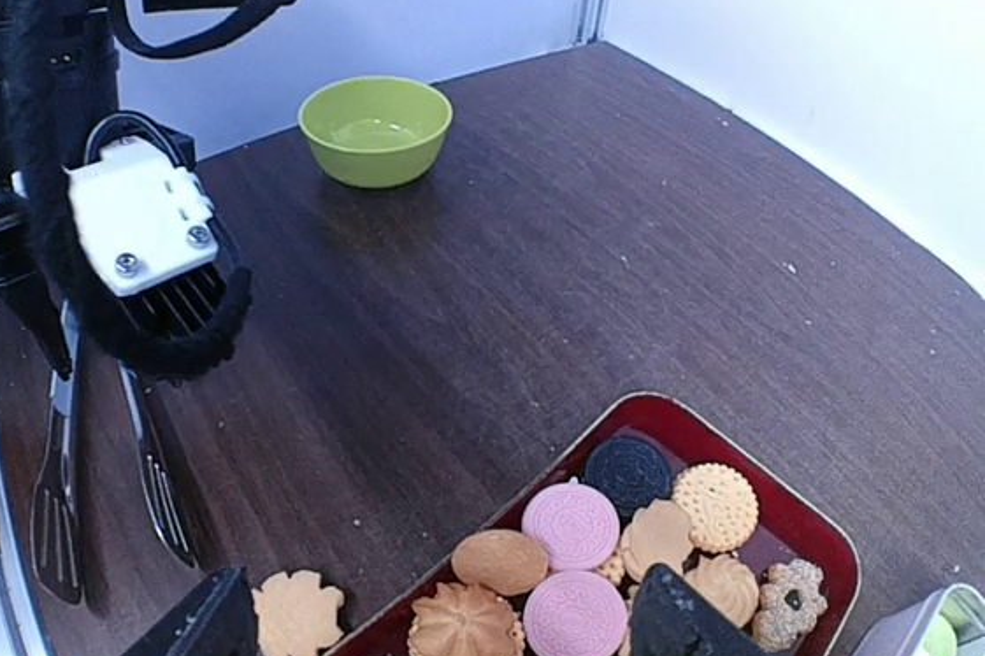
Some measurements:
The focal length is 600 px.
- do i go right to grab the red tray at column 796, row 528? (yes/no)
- yes
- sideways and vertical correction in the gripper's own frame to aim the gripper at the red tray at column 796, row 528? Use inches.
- 7.3 in right and 5.1 in down
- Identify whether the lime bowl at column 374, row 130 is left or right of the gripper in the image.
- left
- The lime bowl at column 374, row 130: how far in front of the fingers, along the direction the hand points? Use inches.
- 16.5 in
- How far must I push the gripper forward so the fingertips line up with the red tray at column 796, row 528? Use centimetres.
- 11.5 cm
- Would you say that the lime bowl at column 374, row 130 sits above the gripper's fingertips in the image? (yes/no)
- yes
